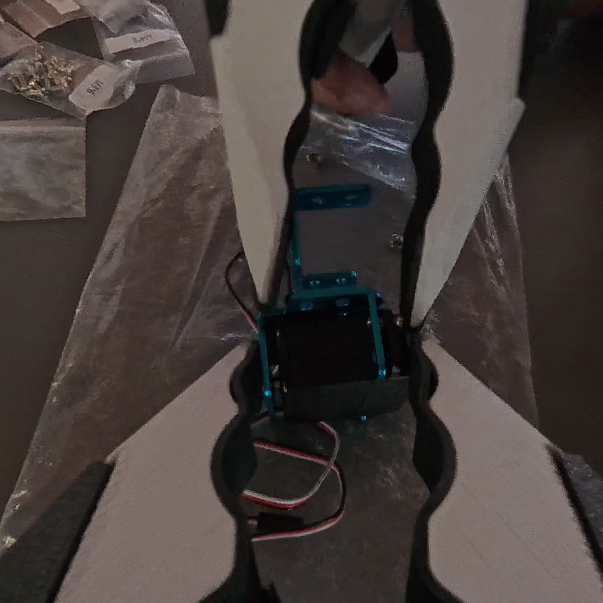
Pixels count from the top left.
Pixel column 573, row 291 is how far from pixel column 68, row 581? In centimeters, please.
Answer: 22.6 centimeters
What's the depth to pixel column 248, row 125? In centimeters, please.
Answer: 13.9 centimeters
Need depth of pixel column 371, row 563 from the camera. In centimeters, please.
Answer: 15.6 centimeters
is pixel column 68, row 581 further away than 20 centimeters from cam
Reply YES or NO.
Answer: NO
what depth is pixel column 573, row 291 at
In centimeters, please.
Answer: 22.9 centimeters
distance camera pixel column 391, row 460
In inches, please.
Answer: 7.0 inches
